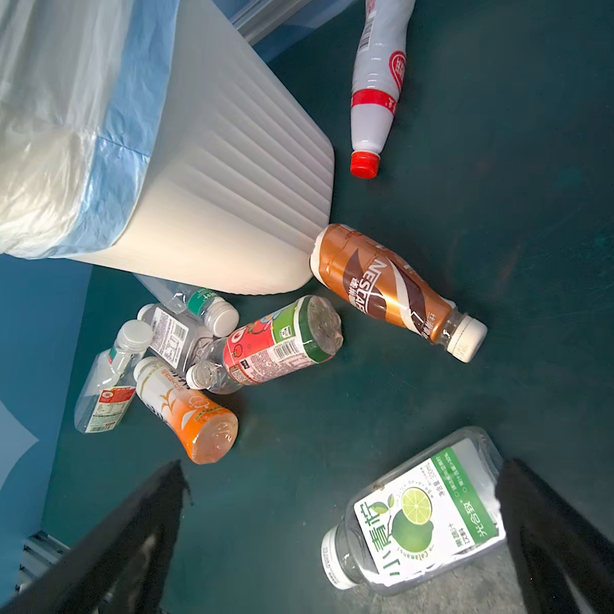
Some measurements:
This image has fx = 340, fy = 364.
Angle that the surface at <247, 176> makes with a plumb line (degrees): 5°
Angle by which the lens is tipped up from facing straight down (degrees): 41°
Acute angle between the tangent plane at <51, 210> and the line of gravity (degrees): 6°
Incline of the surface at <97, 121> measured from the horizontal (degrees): 90°
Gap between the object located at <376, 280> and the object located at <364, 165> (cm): 7.2 centimeters
